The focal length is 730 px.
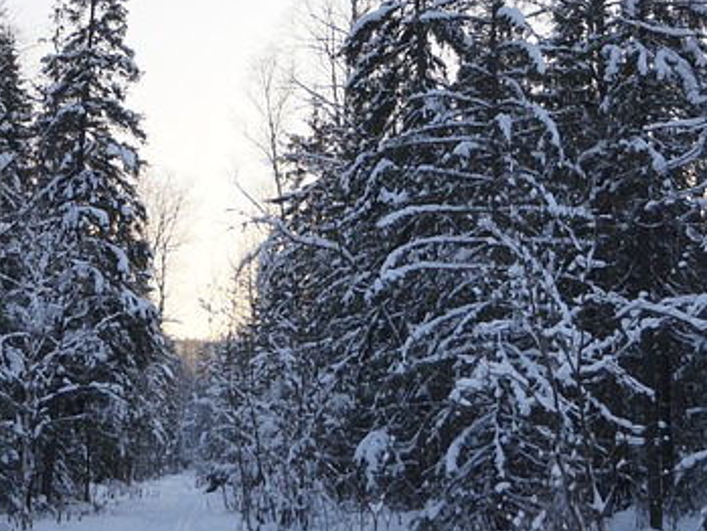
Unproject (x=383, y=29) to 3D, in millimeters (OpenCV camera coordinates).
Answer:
(619, -4895, 15423)

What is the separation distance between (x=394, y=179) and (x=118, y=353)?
10.8 meters

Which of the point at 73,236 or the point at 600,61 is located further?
the point at 73,236

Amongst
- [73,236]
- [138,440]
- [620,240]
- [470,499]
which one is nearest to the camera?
[470,499]

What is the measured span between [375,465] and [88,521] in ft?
36.3

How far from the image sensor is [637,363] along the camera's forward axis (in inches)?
706

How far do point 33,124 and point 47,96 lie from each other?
6.70 feet

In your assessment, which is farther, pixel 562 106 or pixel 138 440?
pixel 138 440

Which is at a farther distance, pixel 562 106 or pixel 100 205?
pixel 100 205

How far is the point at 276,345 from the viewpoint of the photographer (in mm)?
21480

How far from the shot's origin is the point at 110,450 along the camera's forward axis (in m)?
21.9

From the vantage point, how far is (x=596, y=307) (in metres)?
14.1

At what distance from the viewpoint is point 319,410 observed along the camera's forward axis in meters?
16.4

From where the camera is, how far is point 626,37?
15678mm

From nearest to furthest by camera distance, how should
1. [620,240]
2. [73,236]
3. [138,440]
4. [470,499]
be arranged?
1. [470,499]
2. [620,240]
3. [73,236]
4. [138,440]

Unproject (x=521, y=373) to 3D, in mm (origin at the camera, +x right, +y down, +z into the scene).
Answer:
(2775, 1801, 12169)

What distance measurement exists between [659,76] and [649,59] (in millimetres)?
845

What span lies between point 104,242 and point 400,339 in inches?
390

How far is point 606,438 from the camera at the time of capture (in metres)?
14.4

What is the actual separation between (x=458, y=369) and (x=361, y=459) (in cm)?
279

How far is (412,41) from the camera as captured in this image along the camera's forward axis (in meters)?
15.6

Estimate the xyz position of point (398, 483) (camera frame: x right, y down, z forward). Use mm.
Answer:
(944, 4651, 15491)

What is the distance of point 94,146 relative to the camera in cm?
2089
